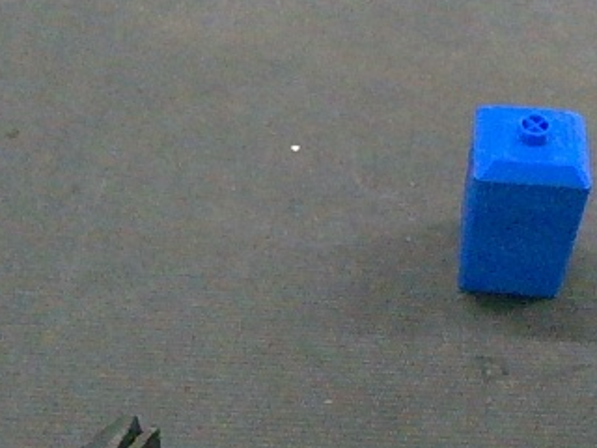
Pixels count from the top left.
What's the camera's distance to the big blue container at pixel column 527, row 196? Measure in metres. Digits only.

0.284

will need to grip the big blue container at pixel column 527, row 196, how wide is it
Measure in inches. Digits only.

1.8

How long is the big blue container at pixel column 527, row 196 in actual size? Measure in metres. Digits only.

0.080

